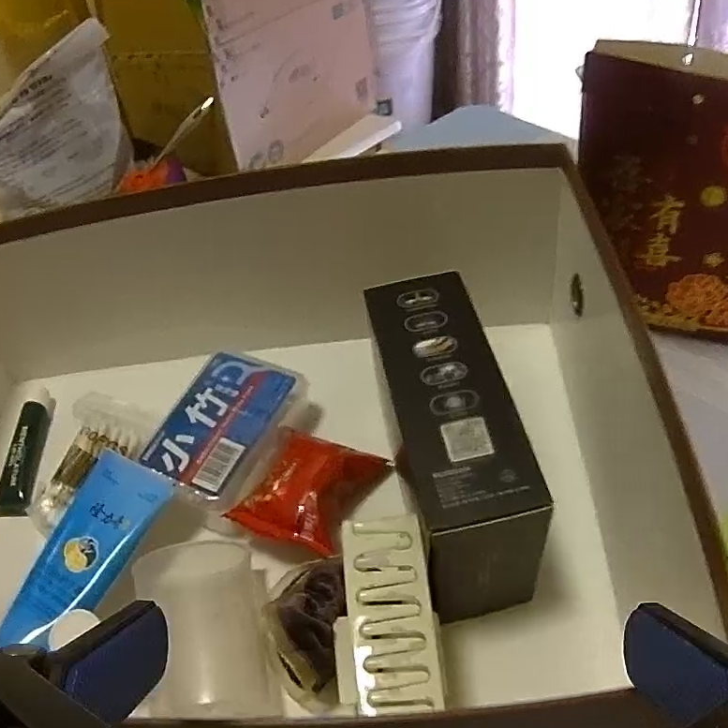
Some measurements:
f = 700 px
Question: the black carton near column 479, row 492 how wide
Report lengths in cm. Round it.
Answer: Somewhere near 5 centimeters.

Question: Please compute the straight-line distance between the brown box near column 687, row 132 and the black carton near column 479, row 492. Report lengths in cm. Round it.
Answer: That's roughly 19 centimeters.

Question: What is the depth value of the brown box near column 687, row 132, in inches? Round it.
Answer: Its depth is about 11 inches.

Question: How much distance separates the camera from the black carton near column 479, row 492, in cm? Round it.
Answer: The depth is 24 centimeters.

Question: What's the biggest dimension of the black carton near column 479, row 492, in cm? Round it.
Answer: 14 centimeters end to end.

